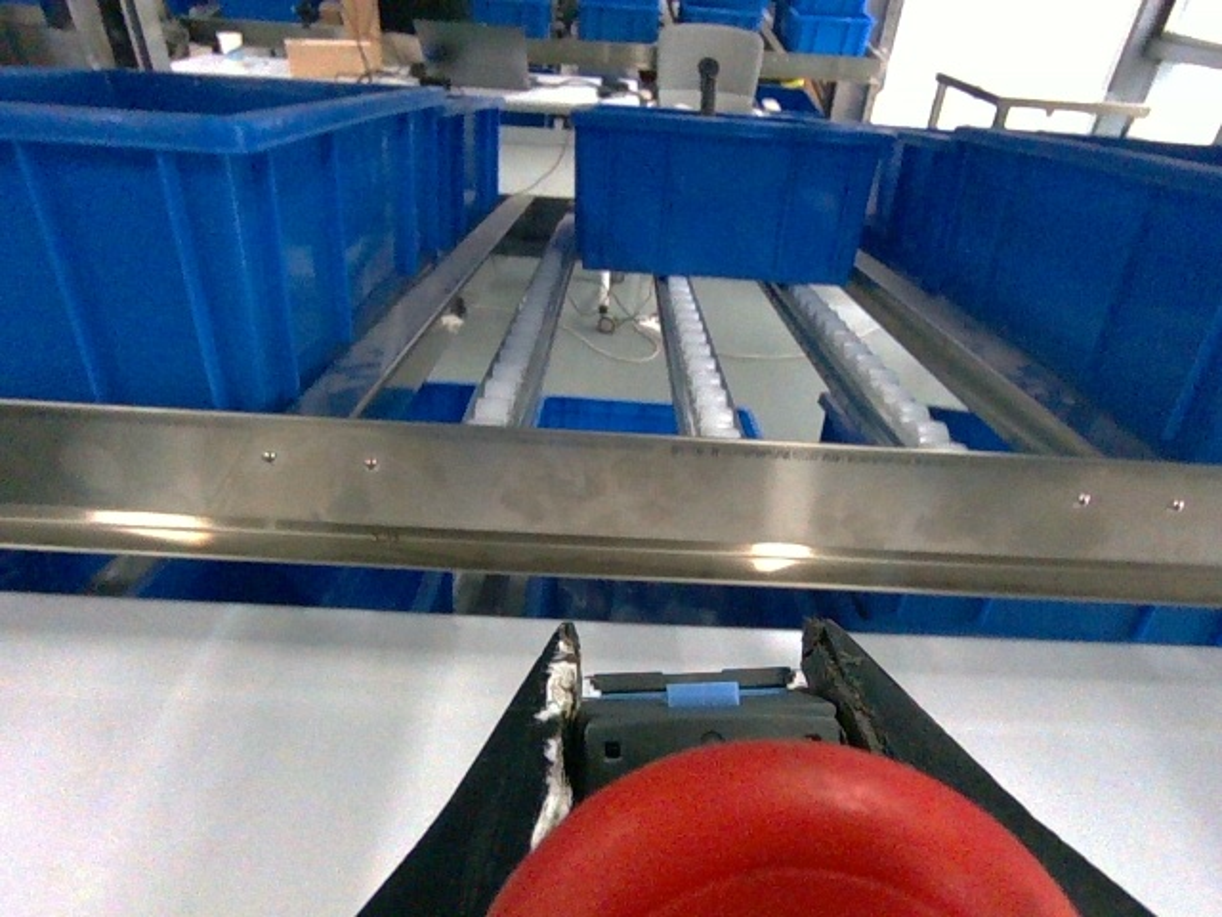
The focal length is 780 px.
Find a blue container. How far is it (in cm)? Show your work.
Position in the image: (690, 195)
Edges: (577, 187), (865, 204)
Span in the image = sqrt((865 - 577)^2 + (204 - 187)^2) = 289 px
Actual span ≈ 31.5 cm
Distance = focal length * actual span / span in the image = 780 * 31.5 / 289 = 85.0 cm
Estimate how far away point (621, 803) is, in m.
0.06
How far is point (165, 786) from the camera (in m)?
0.43
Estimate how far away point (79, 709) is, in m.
0.47
